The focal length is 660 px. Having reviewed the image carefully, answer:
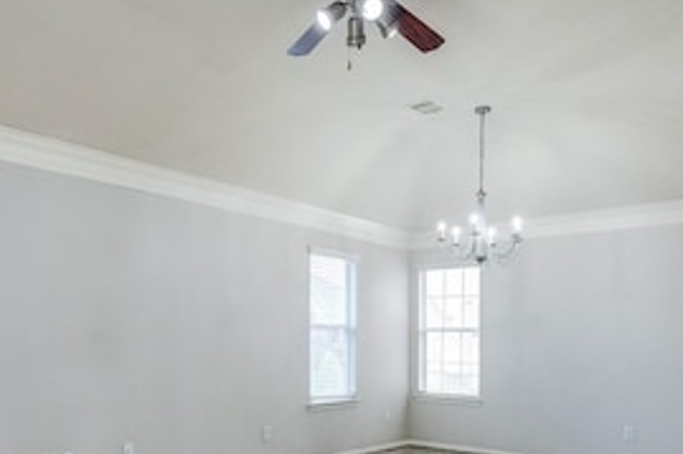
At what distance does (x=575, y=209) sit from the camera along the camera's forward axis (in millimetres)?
6738

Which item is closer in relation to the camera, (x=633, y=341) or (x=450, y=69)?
(x=450, y=69)

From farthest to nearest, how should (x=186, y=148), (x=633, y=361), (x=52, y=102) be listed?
1. (x=633, y=361)
2. (x=186, y=148)
3. (x=52, y=102)

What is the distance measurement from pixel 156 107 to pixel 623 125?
3535 mm

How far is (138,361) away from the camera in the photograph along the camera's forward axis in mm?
4818

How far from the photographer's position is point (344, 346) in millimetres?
6870

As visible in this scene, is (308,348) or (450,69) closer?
(450,69)

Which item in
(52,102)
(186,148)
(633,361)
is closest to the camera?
(52,102)

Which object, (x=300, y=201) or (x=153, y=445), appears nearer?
(x=153, y=445)

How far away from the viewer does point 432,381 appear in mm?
7516

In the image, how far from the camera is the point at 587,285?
6.66 meters

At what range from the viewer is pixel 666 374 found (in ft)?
20.1

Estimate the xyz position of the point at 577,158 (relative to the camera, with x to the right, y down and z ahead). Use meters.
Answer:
(1.98, -0.52, 6.06)

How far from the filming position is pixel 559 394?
6590 millimetres

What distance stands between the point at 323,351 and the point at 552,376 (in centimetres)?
229

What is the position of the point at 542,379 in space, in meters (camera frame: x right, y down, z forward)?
(1.99, 1.58, 6.71)

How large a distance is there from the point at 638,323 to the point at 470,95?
285 cm

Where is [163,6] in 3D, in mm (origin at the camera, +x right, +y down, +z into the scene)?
(-971, -1142, 3719)

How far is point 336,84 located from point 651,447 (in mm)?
4316

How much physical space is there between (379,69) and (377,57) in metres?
0.18

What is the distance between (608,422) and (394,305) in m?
2.50

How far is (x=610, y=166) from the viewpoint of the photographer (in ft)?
19.9

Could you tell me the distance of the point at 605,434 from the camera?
6305 millimetres
